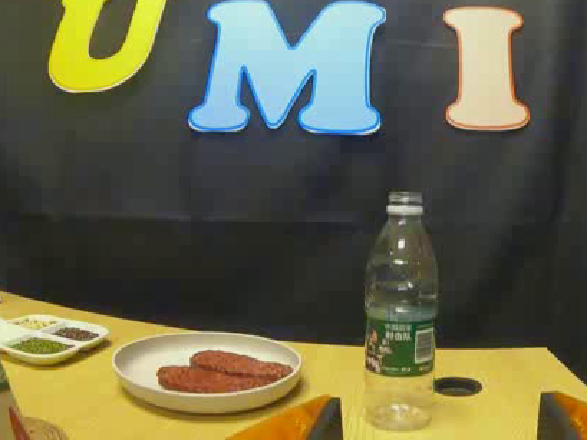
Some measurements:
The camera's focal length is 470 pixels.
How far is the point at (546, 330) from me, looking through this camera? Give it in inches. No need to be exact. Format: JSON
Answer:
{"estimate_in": 31}
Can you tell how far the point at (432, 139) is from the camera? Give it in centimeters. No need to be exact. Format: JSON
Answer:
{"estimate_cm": 82}
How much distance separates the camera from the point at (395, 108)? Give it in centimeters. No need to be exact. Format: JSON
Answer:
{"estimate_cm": 83}
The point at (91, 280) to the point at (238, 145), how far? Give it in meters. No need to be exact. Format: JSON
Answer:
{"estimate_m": 0.48}
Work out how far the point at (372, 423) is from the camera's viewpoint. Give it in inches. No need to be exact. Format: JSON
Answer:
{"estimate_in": 16}
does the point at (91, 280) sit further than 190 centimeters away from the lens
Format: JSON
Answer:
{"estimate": false}
